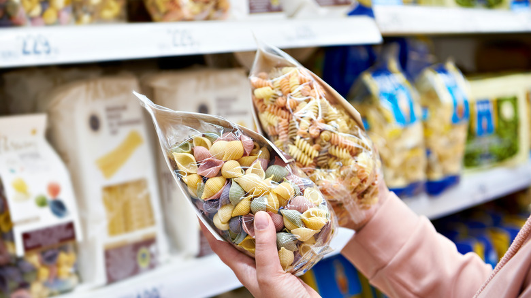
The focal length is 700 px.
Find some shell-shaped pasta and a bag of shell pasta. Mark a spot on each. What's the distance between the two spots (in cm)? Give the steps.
Shell-shaped pasta: pixel (252, 184), depth ≈ 62.9 cm
Bag of shell pasta: pixel (244, 186), depth ≈ 63.0 cm
Offset in the image plane ≈ 0.7 cm
Depth offset = 63.0 - 62.9 = 0.1 cm
Distance = √(offset in the image plane² + depth offset²) = √(0.7² + 0.1²) = 0.7 cm
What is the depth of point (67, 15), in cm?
93.7
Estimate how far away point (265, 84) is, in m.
0.747
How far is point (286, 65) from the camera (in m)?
0.774
